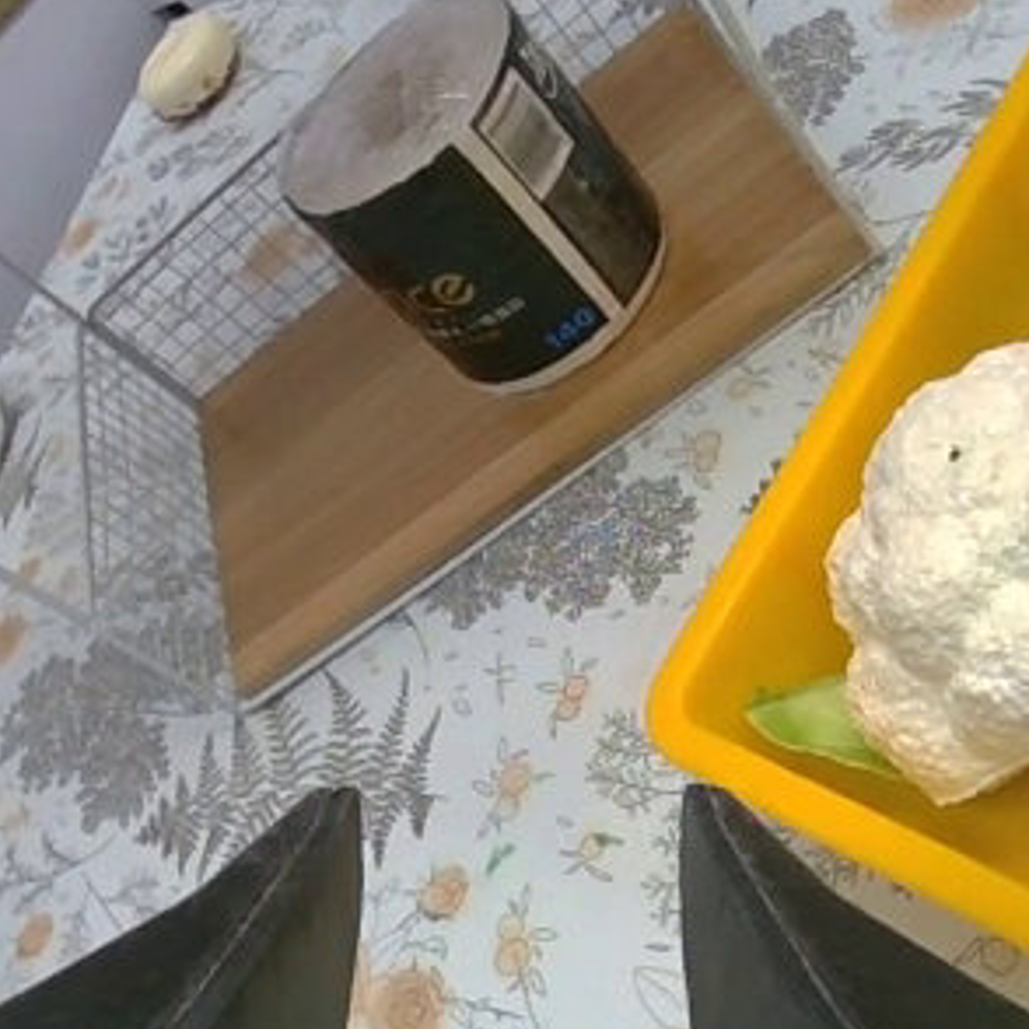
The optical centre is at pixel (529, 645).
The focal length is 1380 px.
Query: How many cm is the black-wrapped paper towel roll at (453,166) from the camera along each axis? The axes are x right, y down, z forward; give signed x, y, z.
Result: (-2.4, -15.3, 43.7)
